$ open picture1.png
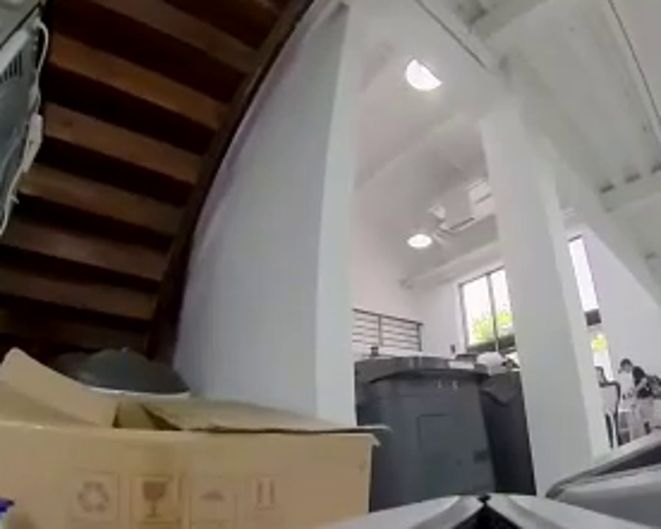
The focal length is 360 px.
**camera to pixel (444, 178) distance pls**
Roughly 3.1 m from the viewpoint.

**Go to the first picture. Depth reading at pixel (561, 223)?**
Roughly 1.4 m.

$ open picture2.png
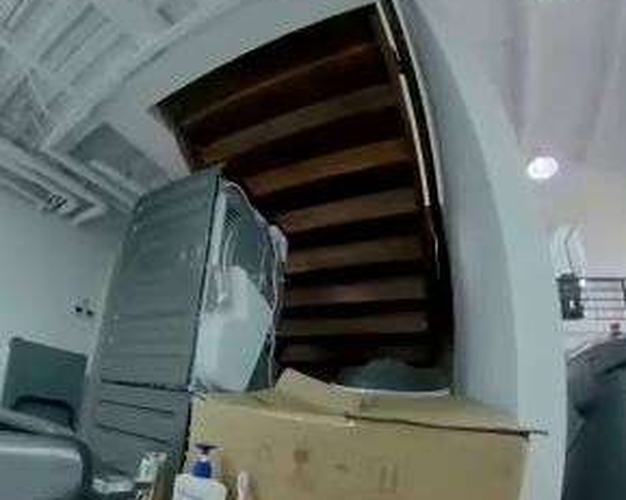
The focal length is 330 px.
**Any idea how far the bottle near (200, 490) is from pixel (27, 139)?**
They're about 2.9 m apart.

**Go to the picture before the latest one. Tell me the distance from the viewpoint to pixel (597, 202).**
The camera is 2.4 m from pixel (597, 202).

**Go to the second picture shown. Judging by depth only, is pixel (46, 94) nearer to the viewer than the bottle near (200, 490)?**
no

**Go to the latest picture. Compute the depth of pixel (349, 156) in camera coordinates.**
Looks like 2.0 m.

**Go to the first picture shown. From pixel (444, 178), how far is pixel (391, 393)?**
~2.5 m

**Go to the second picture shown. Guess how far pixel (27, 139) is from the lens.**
I'd say 2.0 m.

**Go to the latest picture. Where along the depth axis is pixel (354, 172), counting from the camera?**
Close to 1.9 m.

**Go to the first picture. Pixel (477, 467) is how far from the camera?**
The camera is 1.0 m from pixel (477, 467).

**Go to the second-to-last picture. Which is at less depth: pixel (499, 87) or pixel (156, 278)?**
Pixel (499, 87), it seems.

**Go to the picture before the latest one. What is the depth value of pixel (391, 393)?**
The depth is 1.0 m.

